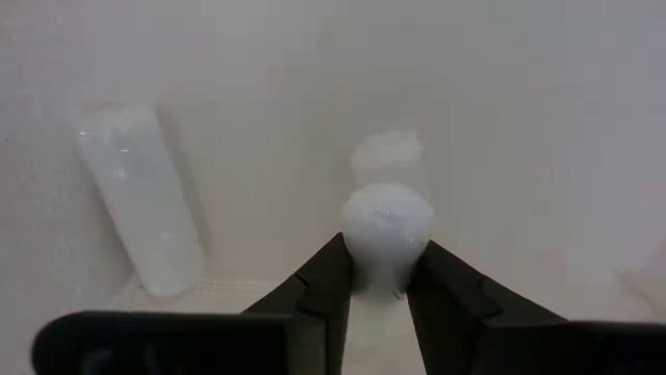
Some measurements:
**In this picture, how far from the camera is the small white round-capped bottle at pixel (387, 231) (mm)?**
88 mm.

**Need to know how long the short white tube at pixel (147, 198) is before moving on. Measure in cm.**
7.5 cm.

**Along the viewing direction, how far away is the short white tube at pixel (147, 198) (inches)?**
4.7 in.

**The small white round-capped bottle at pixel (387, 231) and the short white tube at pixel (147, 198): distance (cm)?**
8.8 cm.

